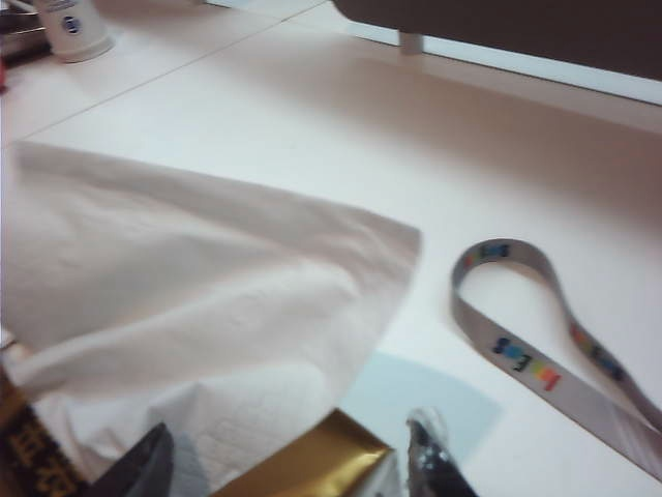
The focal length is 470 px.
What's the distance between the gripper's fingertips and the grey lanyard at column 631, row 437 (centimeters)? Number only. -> 13.9
